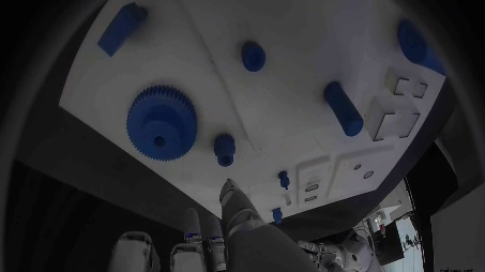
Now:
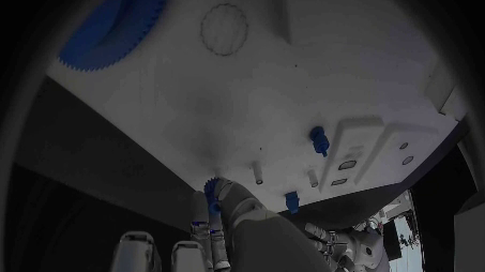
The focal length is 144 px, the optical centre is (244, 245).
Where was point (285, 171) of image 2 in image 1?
[267, 197]
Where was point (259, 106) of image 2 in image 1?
[244, 168]
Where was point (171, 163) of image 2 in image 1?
[195, 197]
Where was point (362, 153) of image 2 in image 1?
[320, 179]
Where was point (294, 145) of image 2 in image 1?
[269, 182]
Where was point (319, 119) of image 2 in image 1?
[282, 167]
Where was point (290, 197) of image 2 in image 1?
[276, 212]
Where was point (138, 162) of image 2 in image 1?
[175, 196]
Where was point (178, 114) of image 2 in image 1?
[201, 175]
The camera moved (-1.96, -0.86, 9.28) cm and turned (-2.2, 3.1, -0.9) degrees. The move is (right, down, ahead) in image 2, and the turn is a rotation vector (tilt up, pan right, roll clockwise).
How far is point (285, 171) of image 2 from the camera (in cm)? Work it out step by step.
Same point in image 1: (267, 197)
Lens distortion: too large to triangulate
Estimated depth ≈ 15.9 cm
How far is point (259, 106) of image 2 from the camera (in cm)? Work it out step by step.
Same point in image 1: (244, 168)
Lens distortion: too large to triangulate
Estimated depth ≈ 8.5 cm
